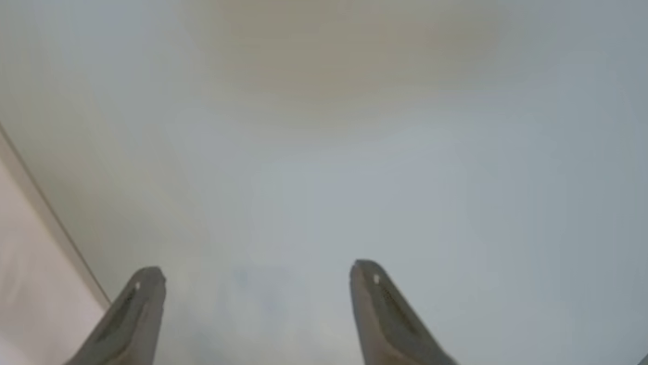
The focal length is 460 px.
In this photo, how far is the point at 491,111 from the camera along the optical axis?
22.0 centimetres

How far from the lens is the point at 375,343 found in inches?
3.24

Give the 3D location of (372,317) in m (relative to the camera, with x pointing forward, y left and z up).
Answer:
(0.086, -0.009, -0.025)

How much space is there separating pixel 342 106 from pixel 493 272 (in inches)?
6.60

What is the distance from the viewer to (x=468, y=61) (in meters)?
0.201

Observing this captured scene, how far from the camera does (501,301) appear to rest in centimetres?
33.1

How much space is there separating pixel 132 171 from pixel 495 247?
0.215 m

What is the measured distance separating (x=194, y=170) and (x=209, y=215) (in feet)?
0.108

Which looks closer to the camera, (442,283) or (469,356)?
(442,283)

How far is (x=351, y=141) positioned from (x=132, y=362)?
0.532 feet

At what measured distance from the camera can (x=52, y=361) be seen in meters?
0.338

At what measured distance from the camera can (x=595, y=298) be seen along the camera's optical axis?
0.339 m

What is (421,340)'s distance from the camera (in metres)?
0.080

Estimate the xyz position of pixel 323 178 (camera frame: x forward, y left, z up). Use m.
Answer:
(0.235, 0.001, 0.001)

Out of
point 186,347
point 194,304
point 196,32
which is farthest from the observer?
point 186,347

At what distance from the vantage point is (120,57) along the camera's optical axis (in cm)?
17.9

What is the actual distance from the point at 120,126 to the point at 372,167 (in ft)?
0.403

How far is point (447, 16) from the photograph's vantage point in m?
0.187

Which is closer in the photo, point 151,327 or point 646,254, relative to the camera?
point 151,327

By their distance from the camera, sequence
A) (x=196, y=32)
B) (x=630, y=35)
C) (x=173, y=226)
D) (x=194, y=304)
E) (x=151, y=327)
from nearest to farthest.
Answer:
1. (x=151, y=327)
2. (x=196, y=32)
3. (x=630, y=35)
4. (x=173, y=226)
5. (x=194, y=304)

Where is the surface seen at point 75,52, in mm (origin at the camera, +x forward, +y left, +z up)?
(175, 100, 53)

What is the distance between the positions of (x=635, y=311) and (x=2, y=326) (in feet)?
1.540

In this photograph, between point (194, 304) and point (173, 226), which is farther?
point (194, 304)
